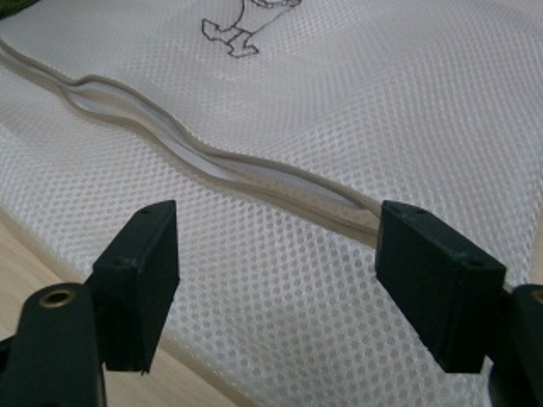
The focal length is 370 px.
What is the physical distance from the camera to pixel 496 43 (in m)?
0.21

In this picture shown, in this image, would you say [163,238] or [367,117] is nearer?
[163,238]

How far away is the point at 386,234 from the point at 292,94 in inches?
5.29

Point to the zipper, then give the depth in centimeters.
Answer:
(226, 160), 17.7 centimeters

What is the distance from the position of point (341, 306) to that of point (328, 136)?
74 millimetres

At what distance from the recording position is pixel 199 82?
8.67 inches

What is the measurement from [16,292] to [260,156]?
0.12 metres

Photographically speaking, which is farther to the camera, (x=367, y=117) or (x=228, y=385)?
(x=367, y=117)

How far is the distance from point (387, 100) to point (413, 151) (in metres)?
0.03

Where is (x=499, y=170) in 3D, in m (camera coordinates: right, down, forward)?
(0.096, -0.014, 0.163)

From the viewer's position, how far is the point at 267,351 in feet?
0.43

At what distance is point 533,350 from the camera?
5.7cm

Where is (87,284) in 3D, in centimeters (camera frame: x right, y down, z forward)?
(-3.5, 1.5, 6.7)

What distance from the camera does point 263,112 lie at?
203mm

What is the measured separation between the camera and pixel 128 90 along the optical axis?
0.657 ft

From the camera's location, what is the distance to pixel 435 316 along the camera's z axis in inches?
3.11

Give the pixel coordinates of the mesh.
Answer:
(328, 77)

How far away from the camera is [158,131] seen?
0.19 meters

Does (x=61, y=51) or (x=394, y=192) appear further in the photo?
(x=61, y=51)
